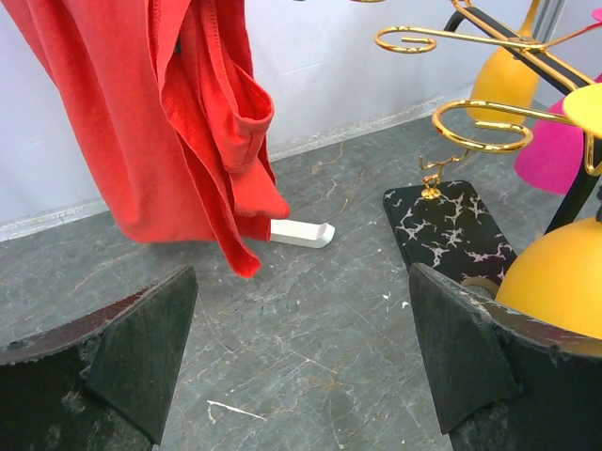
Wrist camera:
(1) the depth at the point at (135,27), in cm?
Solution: 27.1 cm
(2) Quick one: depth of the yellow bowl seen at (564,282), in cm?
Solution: 18.8 cm
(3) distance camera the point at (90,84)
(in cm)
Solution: 34.0 cm
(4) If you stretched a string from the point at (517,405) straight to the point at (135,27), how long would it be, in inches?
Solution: 12.6 in
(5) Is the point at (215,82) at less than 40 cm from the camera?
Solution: Yes
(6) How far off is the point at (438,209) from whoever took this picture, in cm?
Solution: 53.7 cm
